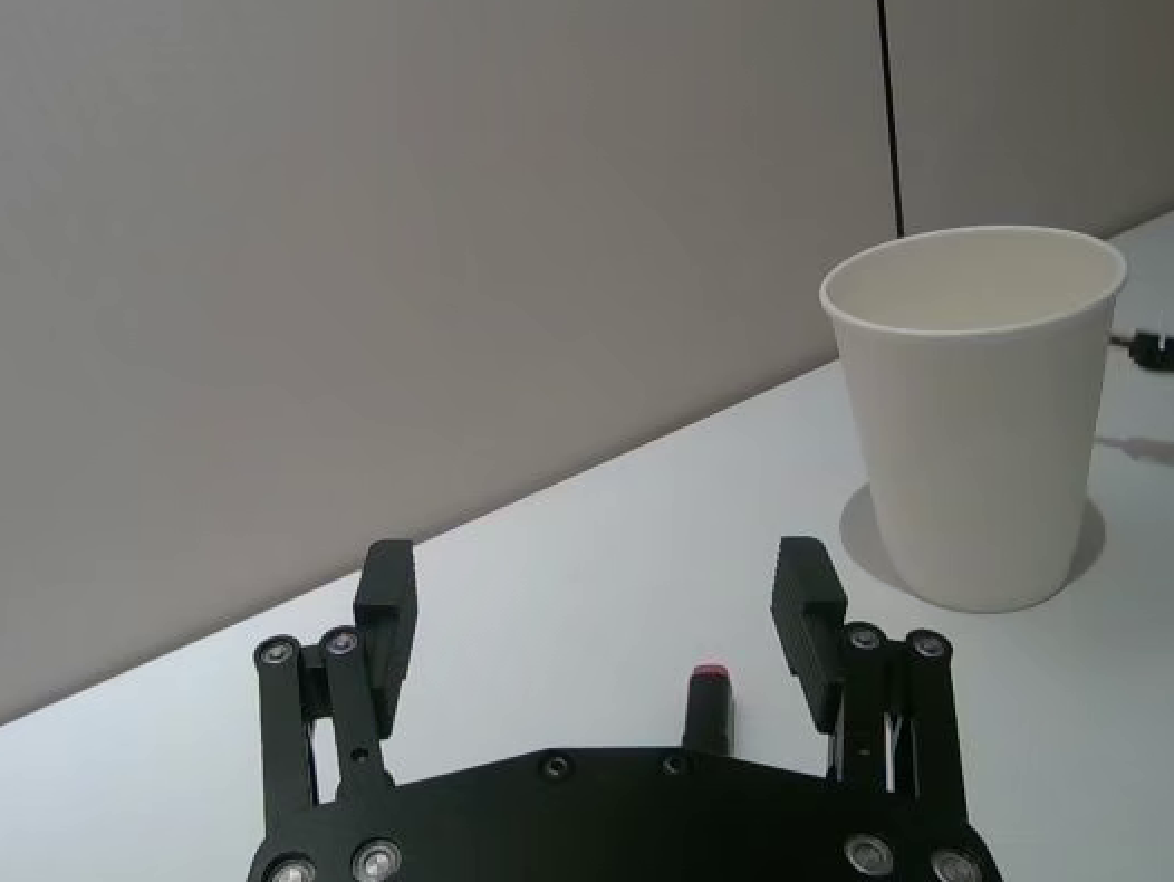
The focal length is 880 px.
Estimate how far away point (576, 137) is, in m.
0.395
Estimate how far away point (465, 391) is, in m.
0.413
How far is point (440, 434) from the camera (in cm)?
41.5
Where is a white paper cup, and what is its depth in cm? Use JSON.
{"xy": [969, 418], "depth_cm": 26.0}
